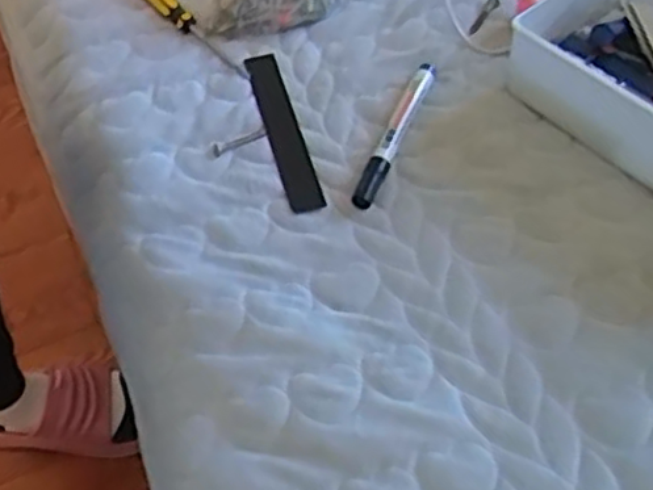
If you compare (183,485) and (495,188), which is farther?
(495,188)

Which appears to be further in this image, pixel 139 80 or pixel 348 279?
pixel 139 80

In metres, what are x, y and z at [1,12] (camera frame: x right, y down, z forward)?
(-0.296, -0.212, 0.717)

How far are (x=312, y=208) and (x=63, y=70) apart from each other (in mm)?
241

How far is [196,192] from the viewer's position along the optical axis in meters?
0.551

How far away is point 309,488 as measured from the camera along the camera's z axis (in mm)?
440

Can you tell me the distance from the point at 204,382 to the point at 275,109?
222 mm

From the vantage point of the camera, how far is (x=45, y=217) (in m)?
1.040

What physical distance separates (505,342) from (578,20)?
27.1cm

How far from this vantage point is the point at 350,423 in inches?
17.95

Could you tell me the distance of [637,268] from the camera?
514mm

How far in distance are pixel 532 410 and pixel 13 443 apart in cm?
62.6

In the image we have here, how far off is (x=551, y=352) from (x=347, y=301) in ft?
0.392

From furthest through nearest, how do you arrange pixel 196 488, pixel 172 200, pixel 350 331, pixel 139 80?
pixel 139 80 → pixel 172 200 → pixel 350 331 → pixel 196 488

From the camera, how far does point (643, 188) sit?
0.558 meters

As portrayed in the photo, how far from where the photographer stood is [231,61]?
0.627 metres

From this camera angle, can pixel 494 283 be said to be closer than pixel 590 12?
Yes

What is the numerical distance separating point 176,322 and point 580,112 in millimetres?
299

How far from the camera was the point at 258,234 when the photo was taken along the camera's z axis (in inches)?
21.05

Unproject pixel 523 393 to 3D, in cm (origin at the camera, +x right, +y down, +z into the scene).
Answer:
(10.7, 8.2, 47.4)

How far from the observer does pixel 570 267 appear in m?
0.517

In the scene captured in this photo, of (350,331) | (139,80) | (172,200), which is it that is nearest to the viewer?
(350,331)

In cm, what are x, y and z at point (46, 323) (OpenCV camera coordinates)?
(-35.4, 9.9, 100.5)
